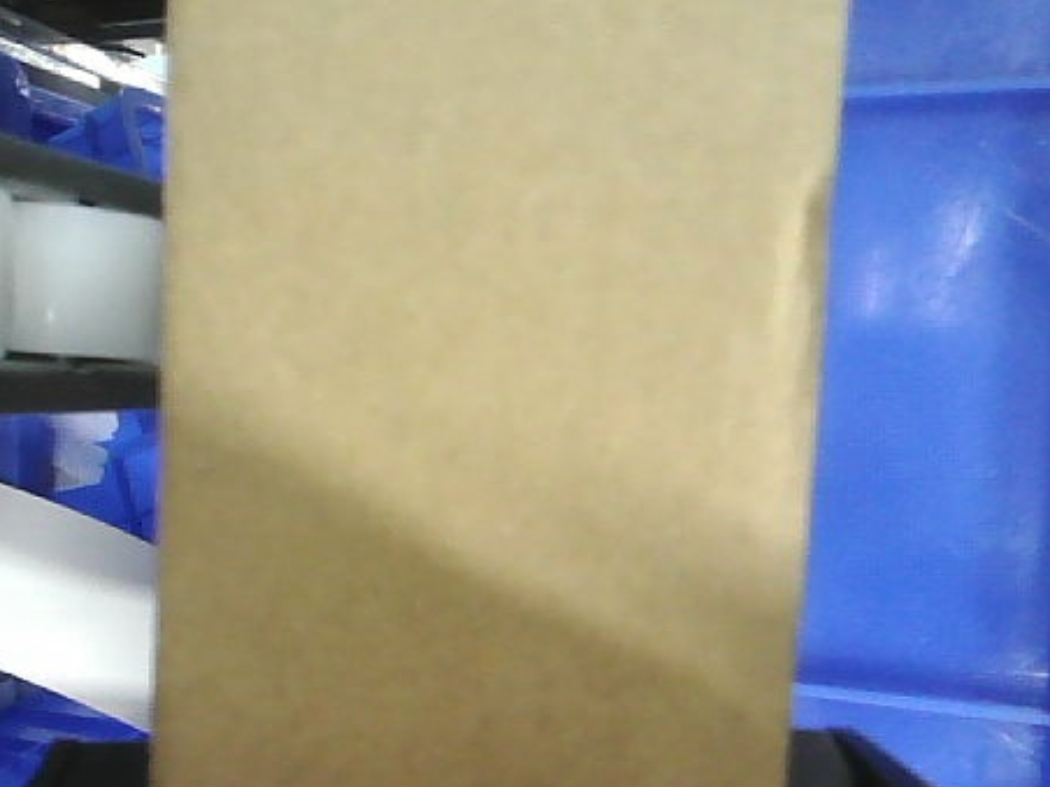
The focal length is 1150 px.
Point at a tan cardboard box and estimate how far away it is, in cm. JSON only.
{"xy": [484, 562], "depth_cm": 8.3}
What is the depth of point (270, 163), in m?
0.083
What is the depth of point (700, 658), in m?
0.082
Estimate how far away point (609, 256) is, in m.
0.081
